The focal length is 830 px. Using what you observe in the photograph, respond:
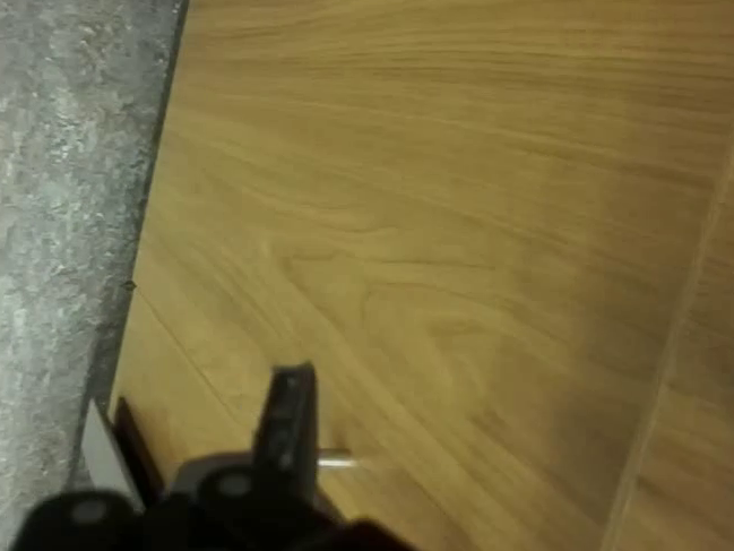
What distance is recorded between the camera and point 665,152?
0.218 metres

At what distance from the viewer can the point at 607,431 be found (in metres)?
0.218

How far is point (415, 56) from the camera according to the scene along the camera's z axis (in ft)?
1.126

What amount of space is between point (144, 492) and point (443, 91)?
14.40 inches

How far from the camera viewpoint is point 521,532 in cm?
24.0

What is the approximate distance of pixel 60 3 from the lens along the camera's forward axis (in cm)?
74.8

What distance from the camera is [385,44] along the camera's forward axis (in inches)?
14.55

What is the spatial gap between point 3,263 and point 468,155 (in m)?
0.606

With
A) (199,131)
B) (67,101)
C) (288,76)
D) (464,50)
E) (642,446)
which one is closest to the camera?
(642,446)

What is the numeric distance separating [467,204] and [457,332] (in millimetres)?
45

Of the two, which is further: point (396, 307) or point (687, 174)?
point (396, 307)

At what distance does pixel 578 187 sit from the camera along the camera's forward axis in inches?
9.60

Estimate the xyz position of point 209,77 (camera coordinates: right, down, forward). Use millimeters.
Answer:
(-113, -142, 601)

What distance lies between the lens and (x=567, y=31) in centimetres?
26.2

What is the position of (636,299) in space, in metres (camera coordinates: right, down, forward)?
(0.071, 0.006, 0.217)

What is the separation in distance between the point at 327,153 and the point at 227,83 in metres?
0.187

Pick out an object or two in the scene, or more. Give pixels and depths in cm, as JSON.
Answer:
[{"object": "cabinet door", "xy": [437, 112], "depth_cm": 32.1}]

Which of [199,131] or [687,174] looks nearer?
[687,174]
